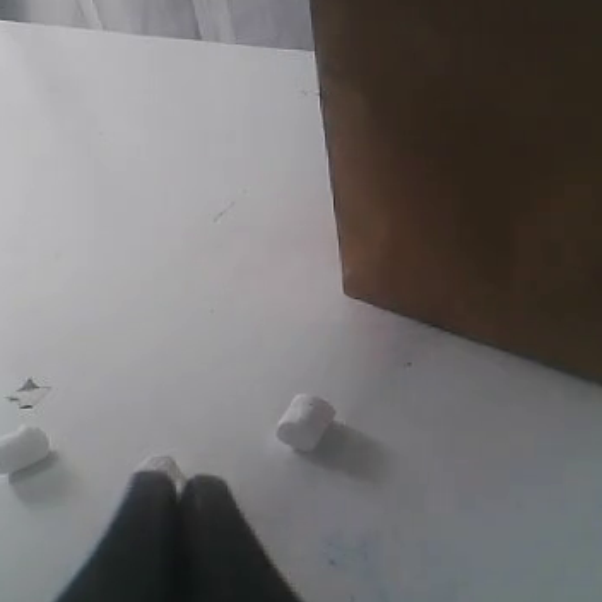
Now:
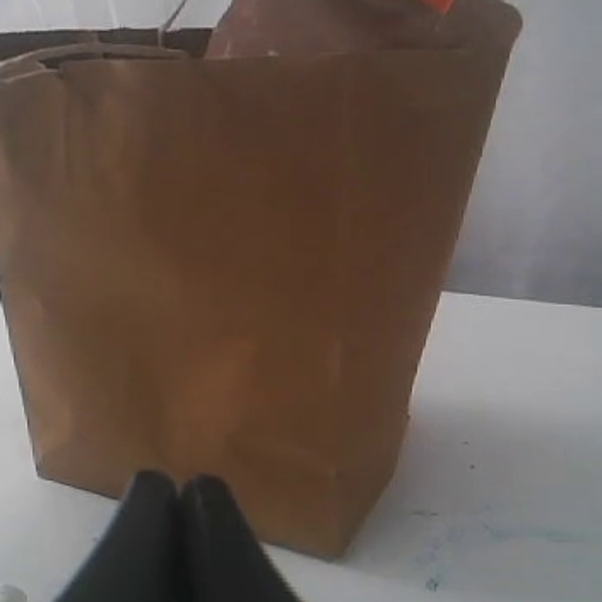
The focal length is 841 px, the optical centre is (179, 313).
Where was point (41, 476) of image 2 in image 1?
[348, 294]
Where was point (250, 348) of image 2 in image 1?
out of view
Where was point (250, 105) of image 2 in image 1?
out of view
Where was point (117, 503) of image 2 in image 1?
[430, 330]
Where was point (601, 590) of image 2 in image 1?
out of view
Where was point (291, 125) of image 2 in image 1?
out of view
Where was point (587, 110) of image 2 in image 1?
out of view
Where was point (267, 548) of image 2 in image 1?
out of view
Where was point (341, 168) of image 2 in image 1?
out of view
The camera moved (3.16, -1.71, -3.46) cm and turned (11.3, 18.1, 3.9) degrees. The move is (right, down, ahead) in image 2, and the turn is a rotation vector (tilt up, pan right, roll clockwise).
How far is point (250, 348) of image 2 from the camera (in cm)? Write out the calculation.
Same point in image 1: out of view, so can't triangulate
Depth by eye ≈ 43.3 cm
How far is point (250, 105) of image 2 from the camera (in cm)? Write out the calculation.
Same point in image 1: out of view, so can't triangulate
Depth by eye ≈ 37.4 cm
